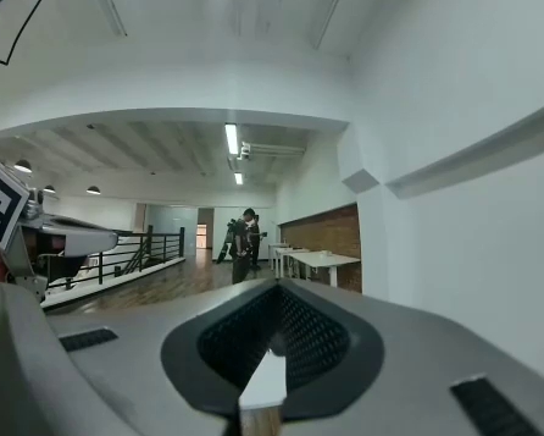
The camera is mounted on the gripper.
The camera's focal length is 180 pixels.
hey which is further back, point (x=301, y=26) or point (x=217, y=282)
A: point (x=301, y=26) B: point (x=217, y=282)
B: point (x=217, y=282)
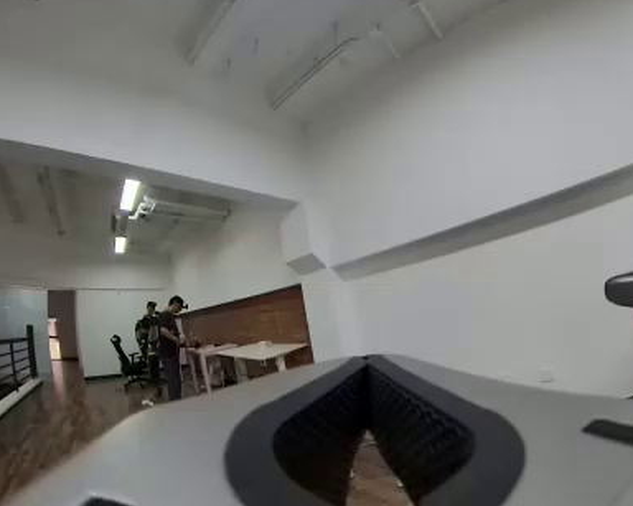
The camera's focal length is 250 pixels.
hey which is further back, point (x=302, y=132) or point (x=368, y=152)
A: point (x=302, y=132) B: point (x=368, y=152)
A: point (x=302, y=132)
